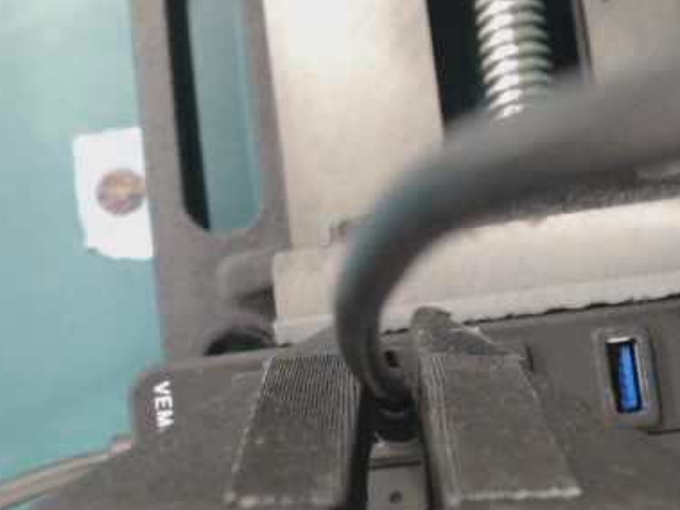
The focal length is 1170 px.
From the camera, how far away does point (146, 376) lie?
202 mm

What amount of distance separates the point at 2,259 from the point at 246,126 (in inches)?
2.48

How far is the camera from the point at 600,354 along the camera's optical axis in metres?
0.196

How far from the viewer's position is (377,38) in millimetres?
239

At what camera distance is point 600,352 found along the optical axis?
197 millimetres

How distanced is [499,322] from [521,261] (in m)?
0.011

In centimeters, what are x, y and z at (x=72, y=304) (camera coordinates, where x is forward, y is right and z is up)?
(26.5, -6.0, -1.1)

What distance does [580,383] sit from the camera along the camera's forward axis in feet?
0.645

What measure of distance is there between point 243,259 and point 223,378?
0.178 ft

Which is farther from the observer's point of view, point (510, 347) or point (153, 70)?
point (153, 70)

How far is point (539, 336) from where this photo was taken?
0.199 metres

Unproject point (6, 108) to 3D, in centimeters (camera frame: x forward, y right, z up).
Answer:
(27.5, -7.7, 3.3)

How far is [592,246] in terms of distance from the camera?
20.2cm

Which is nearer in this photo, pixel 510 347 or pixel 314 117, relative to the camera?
pixel 510 347

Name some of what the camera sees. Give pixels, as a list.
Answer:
- USB [390, 399]

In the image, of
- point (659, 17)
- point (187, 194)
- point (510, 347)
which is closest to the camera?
point (510, 347)

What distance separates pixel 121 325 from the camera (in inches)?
10.37

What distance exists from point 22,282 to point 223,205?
4.9 centimetres
